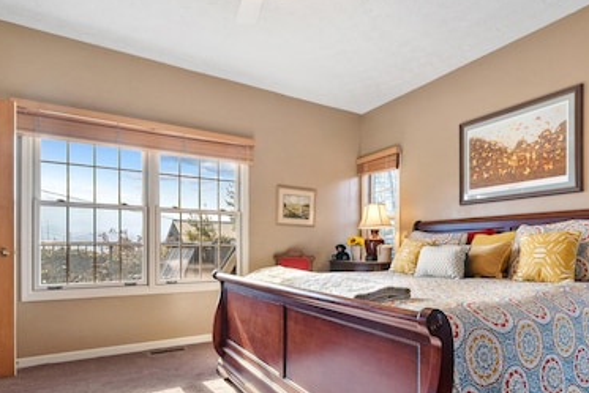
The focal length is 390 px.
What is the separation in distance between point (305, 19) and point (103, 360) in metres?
3.41

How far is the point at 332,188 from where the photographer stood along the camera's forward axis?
5.07m

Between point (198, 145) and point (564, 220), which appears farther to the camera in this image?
point (198, 145)

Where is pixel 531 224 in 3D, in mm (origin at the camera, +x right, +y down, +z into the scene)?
(1967, 247, 3079)

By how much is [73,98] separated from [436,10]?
10.4 ft

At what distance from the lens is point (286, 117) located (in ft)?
16.0

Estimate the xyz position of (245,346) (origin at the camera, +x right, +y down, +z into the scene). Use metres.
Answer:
(-0.33, 1.05, 2.59)

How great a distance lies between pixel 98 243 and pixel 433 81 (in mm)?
3806

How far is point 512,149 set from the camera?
3.42m

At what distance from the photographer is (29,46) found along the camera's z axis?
369 centimetres

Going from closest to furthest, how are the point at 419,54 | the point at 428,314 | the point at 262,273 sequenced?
the point at 428,314
the point at 262,273
the point at 419,54

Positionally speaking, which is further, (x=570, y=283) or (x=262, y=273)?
(x=262, y=273)

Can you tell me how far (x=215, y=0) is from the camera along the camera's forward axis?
3.21 m

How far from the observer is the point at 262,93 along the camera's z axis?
475 centimetres

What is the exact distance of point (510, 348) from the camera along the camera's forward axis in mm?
1285

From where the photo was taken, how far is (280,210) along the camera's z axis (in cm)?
466

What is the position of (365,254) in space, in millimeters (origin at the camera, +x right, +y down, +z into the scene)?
(909, 758, 4757)

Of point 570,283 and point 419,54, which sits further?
point 419,54

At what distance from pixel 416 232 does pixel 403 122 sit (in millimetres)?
1411

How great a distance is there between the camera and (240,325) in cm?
266

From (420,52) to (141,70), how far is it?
8.82ft

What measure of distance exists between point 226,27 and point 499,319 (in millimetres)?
3157

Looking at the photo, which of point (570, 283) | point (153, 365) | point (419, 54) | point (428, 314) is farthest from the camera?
point (419, 54)
